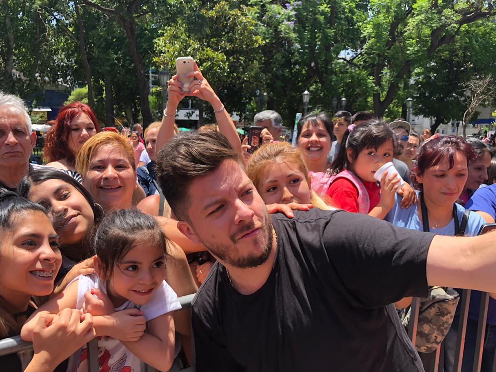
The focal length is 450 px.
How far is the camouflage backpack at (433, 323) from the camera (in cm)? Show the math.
Opposite edges: (408, 329), (454, 289)
Physical size: about 29.2 cm
Apparent size = sqrt((454 - 408)^2 + (329 - 289)^2) = 61 px
Depth = focal length * physical size / apparent size = 450 * 29.2 / 61 = 215.4 cm
